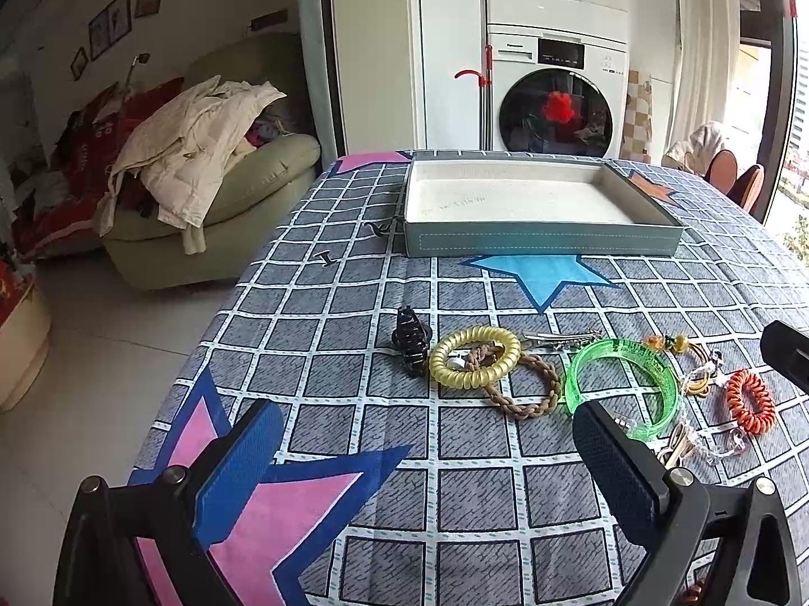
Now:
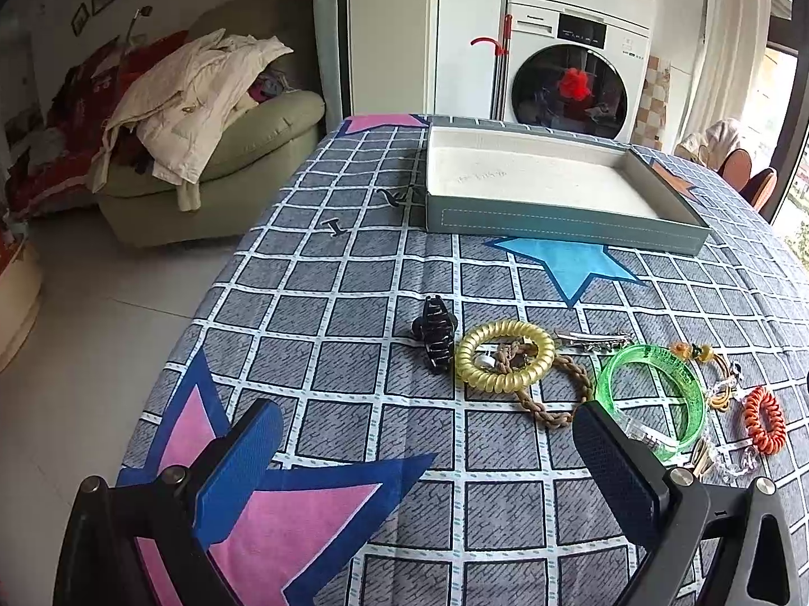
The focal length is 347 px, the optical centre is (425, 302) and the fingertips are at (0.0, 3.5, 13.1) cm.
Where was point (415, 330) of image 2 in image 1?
[394, 340]
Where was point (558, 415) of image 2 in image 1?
[526, 407]
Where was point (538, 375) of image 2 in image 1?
[504, 372]
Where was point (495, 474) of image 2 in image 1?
[466, 462]
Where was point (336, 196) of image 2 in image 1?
[328, 231]
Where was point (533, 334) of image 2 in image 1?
[501, 337]
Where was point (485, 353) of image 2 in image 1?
[457, 357]
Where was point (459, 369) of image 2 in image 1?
[432, 370]
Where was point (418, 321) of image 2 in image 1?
[395, 332]
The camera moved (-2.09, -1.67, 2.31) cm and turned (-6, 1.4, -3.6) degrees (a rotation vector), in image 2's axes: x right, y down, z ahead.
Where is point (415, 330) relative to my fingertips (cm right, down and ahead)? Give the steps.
Same point in image 1: (394, 340)
Lens distortion: small
Corrected for the turn = (394, 340) rotated by (6, -1.4, 3.6) degrees = (384, 301)
Disparity in x = 384 − 415 = -31 px
Pixels from centre = 384 − 425 = -41 px
Depth = (focal length × move right − pixels from centre × move ahead) / disparity = (347 × (-2.09) − (-41) × 2.31) / (-31) = (-725.23 − (-94.71)) / (-31) = -630.52 / (-31) = 20.3 cm
Right of the camera = (x − centre x) × depth / focal length = (415 − 425) × 20.3 / 347 = -0.6 cm
Down from the camera = (y − centre y) × depth / focal length = (330 − 302) × 20.3 / 347 = 1.6 cm
From the fingertips = (right, down, depth) − fingertips = (-0.6, 1.6, 20.3) − (0.0, 3.5, 13.1) = (-0.6, -1.9, 7.2) cm
Would closing now pinch that exact spot? no
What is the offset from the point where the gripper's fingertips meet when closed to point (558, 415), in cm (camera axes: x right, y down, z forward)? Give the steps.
Same point in image 1: (526, 407)
Lens distortion: too large to triangulate
Estimated depth ≈ 16.7 cm
Right of the camera ≈ 7.0 cm
Down from the camera ≈ 6.0 cm
From the fingertips = (right, down, depth) − fingertips = (7.0, 6.0, 16.7) − (0.0, 3.5, 13.1) = (7.0, 2.5, 3.6) cm
Would closing now pinch that exact spot? no
